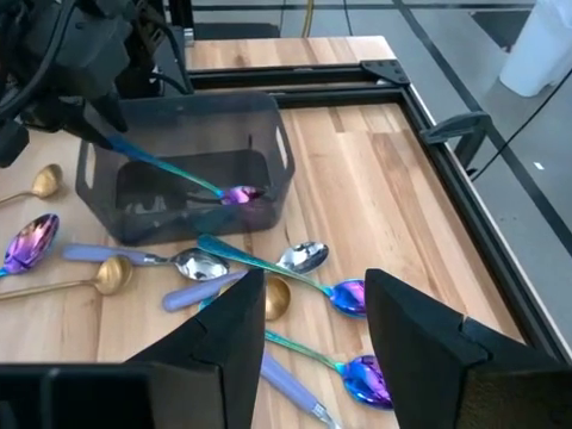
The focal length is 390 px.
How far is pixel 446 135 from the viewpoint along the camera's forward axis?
0.503m

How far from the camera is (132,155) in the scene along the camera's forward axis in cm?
40.9

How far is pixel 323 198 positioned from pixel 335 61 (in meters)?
0.285

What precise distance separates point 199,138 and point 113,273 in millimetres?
189

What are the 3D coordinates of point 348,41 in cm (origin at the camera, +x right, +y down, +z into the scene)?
(10.8, -30.0, 66.8)

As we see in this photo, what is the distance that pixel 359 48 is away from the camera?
652mm

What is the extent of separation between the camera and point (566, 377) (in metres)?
0.042

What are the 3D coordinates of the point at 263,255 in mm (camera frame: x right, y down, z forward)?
(-23, 43, 405)

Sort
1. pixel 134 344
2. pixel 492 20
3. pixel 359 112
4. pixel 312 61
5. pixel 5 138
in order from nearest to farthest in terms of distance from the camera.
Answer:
pixel 5 138, pixel 134 344, pixel 359 112, pixel 312 61, pixel 492 20

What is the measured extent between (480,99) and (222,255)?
2.163 metres

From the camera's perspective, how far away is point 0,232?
0.397 metres

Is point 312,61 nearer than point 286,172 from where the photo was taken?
No

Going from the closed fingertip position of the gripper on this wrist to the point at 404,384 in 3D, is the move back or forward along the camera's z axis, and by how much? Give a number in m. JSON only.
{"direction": "back", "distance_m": 0.028}

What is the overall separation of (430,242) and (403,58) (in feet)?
7.177

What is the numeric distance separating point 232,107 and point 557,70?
2259 millimetres

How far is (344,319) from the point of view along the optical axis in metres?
0.369

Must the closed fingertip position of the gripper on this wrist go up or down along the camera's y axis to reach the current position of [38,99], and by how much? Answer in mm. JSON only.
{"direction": "up", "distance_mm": 104}

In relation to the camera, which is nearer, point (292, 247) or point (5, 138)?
point (5, 138)

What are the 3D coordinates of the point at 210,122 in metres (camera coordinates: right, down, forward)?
(-0.089, -0.108, 0.452)

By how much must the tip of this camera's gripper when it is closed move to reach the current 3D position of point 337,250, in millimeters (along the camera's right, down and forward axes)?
(45, 20, 307)

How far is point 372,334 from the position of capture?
99mm

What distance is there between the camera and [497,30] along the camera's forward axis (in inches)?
102.53

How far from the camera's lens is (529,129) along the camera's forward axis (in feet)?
6.540

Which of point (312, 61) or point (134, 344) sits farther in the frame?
point (312, 61)

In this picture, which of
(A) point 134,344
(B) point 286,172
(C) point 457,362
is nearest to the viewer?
(C) point 457,362

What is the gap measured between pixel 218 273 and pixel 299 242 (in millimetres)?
93

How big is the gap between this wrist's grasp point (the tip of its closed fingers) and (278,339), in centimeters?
25.8
